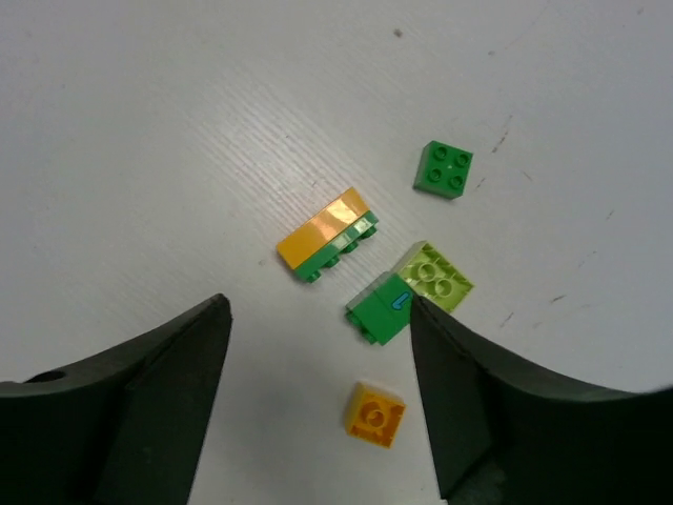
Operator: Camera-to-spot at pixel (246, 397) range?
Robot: 29.0 centimeters
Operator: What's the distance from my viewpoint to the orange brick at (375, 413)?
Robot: 28.0 centimeters
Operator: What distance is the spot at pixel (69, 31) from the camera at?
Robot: 27.9 centimeters
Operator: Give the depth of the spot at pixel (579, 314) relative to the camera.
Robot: 31.8 centimeters
